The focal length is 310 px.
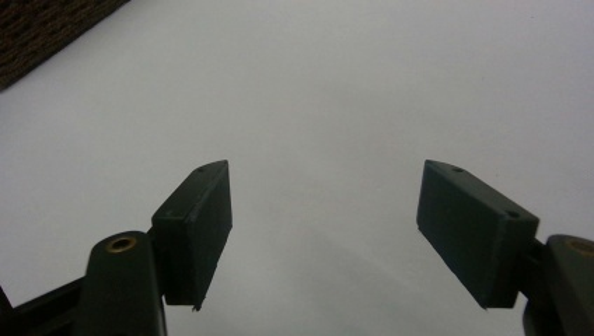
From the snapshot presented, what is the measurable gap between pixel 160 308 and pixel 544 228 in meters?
0.181

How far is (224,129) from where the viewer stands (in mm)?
221

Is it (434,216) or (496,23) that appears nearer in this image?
(434,216)

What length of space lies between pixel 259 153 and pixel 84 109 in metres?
0.170

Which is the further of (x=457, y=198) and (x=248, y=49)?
(x=248, y=49)

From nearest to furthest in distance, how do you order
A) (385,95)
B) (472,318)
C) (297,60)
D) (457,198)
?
(457,198) < (472,318) < (385,95) < (297,60)

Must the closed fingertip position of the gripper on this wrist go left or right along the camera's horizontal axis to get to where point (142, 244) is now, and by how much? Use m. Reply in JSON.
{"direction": "left", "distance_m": 0.042}

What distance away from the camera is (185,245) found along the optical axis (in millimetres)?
67

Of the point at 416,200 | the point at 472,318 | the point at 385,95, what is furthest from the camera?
the point at 385,95

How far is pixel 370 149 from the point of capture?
19.3 centimetres

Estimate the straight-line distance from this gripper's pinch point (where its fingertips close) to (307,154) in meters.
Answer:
0.088

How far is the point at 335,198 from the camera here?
0.181 meters

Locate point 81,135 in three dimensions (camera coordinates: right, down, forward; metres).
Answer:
(-0.173, -0.026, 0.244)

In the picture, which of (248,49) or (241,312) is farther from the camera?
(248,49)

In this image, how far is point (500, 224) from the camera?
67mm

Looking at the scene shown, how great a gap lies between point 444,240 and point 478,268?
0.014 metres

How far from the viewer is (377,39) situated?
0.240 metres

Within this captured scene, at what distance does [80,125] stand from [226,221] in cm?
22.8

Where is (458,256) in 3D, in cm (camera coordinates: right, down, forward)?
(4.3, 2.4, 8.1)

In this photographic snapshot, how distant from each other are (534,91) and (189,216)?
22.4 cm

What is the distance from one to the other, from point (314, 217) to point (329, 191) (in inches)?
0.74

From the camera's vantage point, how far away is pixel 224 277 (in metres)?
0.169

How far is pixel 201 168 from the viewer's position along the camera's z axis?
94mm

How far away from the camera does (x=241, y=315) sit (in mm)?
158

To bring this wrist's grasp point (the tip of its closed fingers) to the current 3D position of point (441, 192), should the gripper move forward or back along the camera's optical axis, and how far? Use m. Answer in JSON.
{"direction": "back", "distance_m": 0.025}

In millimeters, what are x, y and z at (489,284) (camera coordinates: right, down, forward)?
(45, 28, 71)

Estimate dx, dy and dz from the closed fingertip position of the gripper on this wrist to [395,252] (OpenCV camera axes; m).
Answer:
(0.043, 0.038, 0.048)
